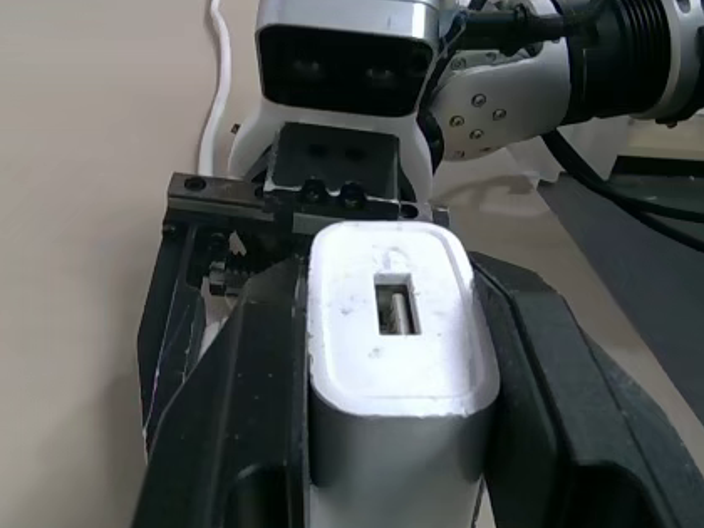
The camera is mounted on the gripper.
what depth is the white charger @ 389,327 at 8.9 cm
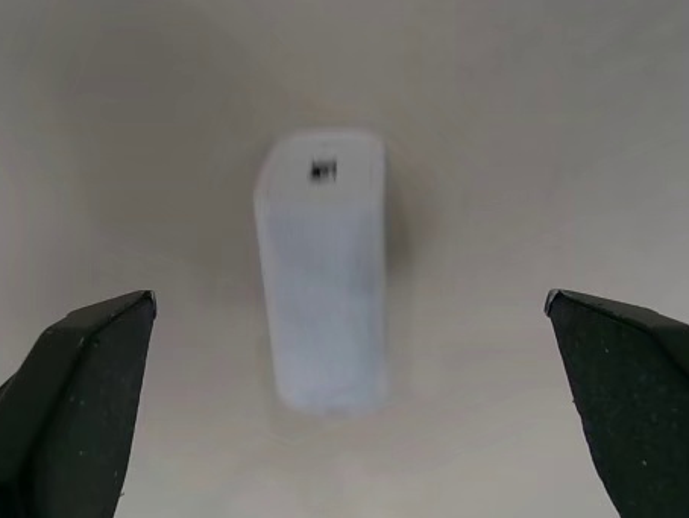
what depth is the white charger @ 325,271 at 12.0 cm
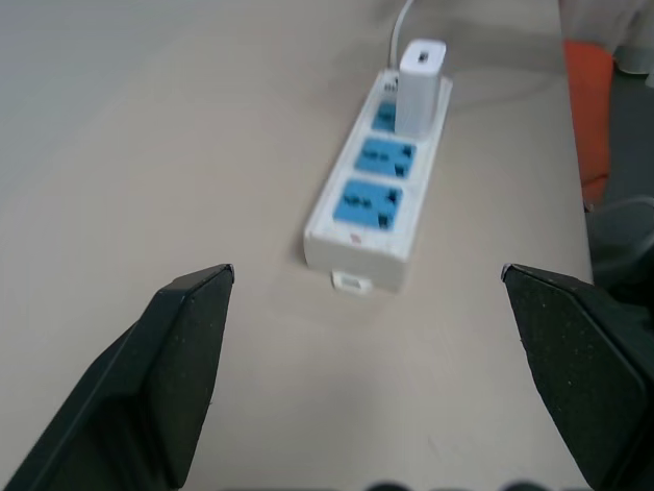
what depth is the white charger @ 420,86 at 23.5 cm
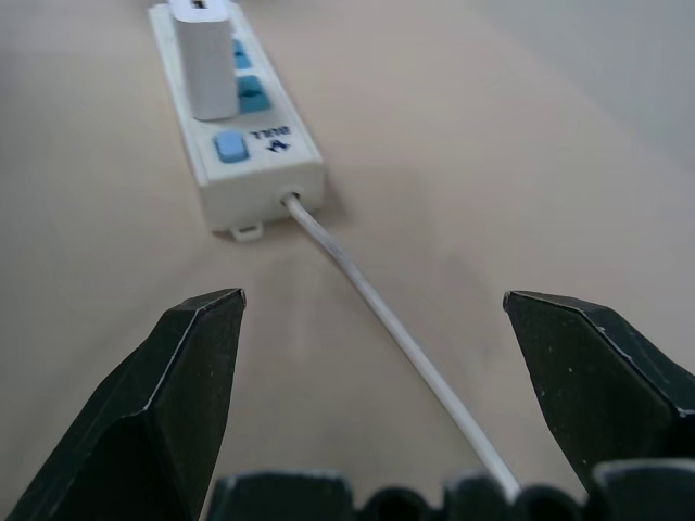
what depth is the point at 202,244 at 20.5 cm
